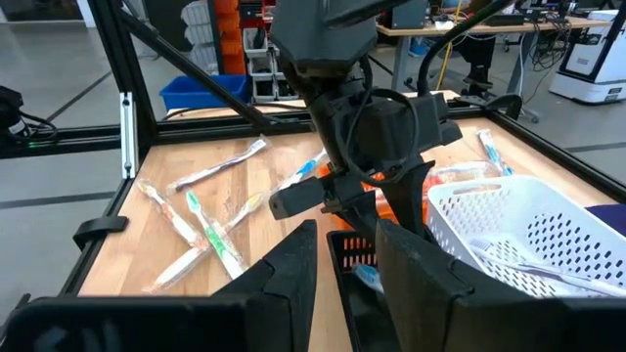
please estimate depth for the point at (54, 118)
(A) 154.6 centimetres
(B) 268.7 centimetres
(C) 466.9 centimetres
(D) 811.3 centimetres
B
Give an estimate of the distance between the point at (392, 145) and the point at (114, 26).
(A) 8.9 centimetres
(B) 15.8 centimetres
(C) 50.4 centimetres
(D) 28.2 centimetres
C
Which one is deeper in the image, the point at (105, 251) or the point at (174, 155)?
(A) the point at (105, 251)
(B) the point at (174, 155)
B
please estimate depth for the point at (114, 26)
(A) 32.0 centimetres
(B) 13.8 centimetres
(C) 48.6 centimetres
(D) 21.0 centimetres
C
